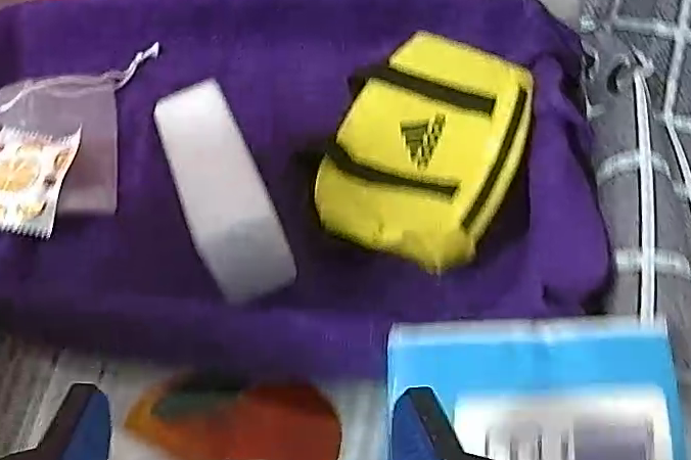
The width across the white sponge block works out to 31 millimeters.
The white sponge block is at a depth of 223 millimeters.
At its longest, the white sponge block measures roughly 92 millimeters.
